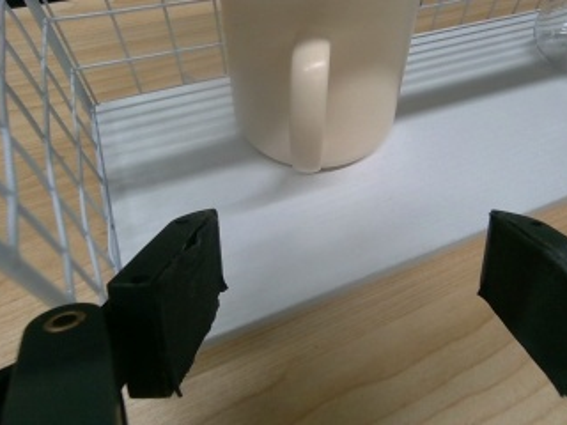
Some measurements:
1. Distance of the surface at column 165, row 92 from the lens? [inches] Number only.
8.9
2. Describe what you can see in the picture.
A cream mug stands on a white surface with white wire mesh around it, above a light wooden surface, with two black gripper fingers in the foreground and part of a clear object at the top right.
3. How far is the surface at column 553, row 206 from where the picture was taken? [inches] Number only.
7.3
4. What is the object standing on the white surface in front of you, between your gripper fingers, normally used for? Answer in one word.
Drinking
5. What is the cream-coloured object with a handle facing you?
It is a mug.
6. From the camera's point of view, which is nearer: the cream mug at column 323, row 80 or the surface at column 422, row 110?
cream mug at column 323, row 80
